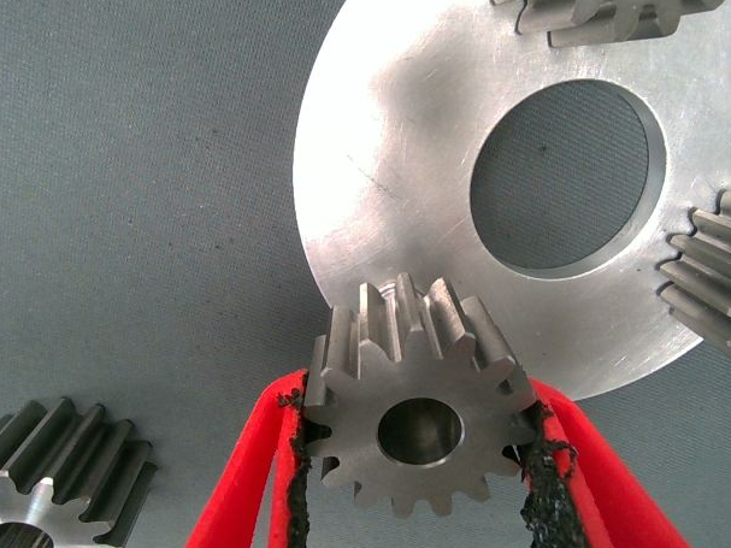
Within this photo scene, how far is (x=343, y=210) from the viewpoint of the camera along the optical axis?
11.8 centimetres

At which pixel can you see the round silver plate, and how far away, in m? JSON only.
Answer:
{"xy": [395, 142], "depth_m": 0.112}

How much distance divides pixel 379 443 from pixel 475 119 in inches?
3.01

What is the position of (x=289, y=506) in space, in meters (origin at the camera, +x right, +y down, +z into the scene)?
(-0.011, 0.034, 0.068)

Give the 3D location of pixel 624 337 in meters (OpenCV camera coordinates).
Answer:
(0.077, 0.019, 0.139)

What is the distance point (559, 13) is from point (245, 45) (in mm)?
68

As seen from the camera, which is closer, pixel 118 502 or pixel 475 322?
pixel 475 322

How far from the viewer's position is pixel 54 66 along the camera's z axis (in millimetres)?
108

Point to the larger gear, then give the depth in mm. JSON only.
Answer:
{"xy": [46, 496], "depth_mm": 120}

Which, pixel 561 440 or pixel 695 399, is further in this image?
pixel 695 399

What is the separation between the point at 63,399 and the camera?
14.1 cm

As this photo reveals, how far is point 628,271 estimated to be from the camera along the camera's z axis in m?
0.13

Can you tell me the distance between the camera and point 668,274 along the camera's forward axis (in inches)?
4.98

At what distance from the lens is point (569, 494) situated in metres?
0.07

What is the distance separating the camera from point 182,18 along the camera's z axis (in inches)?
4.18

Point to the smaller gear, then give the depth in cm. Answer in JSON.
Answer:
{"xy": [413, 424], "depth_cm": 9.0}

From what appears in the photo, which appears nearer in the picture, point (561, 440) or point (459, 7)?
point (561, 440)

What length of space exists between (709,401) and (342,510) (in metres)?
0.14

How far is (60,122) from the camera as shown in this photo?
11.3cm

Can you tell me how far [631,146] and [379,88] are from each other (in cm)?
6.8
